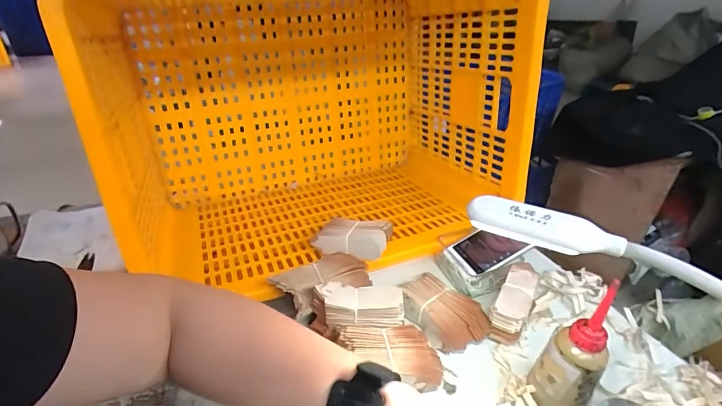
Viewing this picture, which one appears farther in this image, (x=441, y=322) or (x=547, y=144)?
(x=547, y=144)

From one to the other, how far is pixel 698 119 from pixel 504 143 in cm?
106.9

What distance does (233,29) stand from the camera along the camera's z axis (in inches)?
30.45

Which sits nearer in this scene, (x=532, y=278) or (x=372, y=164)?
(x=532, y=278)

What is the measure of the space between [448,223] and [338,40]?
18.00 inches

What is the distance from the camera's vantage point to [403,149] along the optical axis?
1.008 metres

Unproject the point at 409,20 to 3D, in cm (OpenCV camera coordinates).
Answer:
(10.4, -39.2, 87.3)

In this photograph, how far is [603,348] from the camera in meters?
0.407

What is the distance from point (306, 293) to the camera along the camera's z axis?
1.779 ft

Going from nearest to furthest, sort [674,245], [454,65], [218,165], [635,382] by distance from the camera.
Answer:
[635,382] < [454,65] < [218,165] < [674,245]

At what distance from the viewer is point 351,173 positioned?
0.960m

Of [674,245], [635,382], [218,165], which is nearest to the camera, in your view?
[635,382]

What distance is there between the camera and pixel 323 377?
0.262 m

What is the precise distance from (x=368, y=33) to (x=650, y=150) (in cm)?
112.5

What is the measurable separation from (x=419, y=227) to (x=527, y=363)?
28.3 cm

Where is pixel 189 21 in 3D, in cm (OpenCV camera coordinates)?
(-32.1, -34.0, 75.1)

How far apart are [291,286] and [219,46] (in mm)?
505

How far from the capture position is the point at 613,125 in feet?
4.749

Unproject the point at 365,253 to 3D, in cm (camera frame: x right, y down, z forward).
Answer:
(0.6, 7.6, 60.9)

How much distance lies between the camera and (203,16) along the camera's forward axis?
0.749 m

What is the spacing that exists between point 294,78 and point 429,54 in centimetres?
28.6

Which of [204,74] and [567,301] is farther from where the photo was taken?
[204,74]

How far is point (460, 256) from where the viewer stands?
63.0cm
